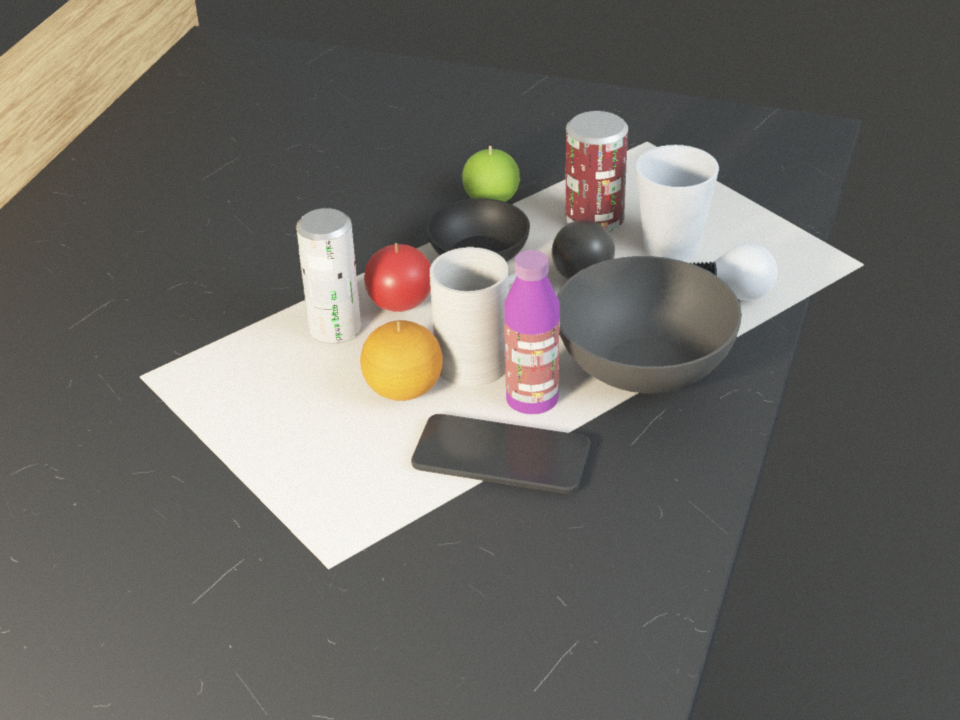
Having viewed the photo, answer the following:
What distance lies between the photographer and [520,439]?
4.556 ft

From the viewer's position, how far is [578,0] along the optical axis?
3711 mm

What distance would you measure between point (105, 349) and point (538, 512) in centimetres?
49.6

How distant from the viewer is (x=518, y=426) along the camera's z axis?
140.3cm

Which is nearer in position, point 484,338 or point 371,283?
point 484,338

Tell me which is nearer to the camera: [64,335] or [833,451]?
[64,335]

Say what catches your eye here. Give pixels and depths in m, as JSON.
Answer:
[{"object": "mug", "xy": [470, 314], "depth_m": 1.407}]

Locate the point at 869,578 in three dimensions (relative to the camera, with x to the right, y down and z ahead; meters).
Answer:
(0.572, 0.321, 2.207)

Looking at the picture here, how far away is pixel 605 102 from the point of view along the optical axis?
188.8 cm

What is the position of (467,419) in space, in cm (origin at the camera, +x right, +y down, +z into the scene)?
(-1.2, 5.6, 141.2)

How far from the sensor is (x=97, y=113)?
1891 millimetres

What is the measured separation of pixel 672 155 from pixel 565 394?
0.326 m

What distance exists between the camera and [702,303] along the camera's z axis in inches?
58.91

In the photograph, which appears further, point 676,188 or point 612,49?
point 612,49

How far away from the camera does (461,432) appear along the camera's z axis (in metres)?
1.398

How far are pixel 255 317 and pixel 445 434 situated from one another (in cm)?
28.2

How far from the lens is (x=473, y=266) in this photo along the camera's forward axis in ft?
4.785

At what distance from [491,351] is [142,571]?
0.388 metres
